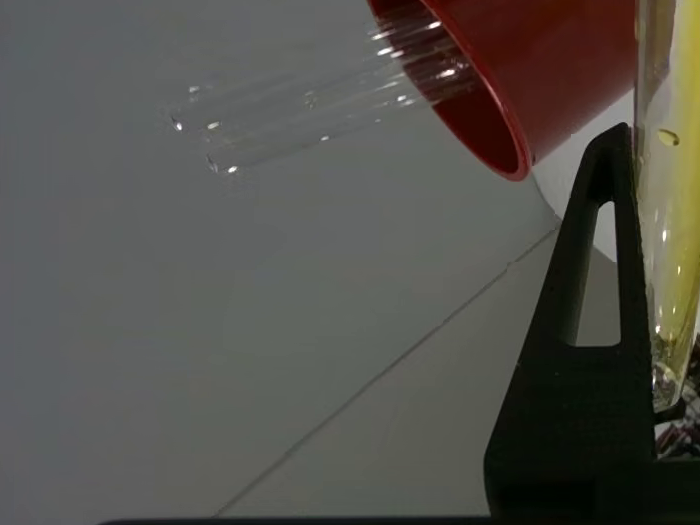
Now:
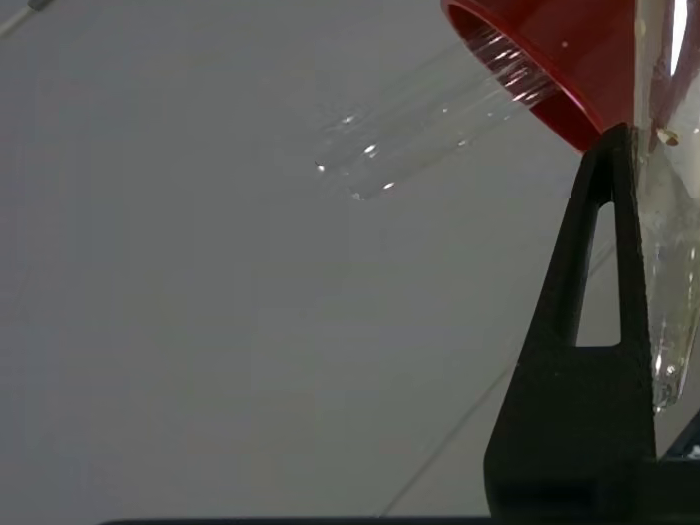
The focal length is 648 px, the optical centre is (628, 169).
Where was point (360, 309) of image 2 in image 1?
[188, 314]
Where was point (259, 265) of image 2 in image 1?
[70, 244]
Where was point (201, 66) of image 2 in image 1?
[49, 0]
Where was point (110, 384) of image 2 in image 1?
out of view
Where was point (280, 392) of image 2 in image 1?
[60, 402]
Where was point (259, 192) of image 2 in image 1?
[91, 159]
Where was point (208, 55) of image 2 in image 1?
out of view
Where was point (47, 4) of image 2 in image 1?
out of view
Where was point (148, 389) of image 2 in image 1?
out of view
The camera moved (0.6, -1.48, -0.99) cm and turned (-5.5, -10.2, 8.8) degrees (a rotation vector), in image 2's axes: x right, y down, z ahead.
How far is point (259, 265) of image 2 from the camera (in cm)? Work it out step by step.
In image 1: (70, 244)
Lens distortion: too large to triangulate
Depth ~ 39.4 cm
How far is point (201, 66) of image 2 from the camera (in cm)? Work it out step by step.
In image 1: (49, 0)
Lens distortion: too large to triangulate
Depth ~ 33.0 cm
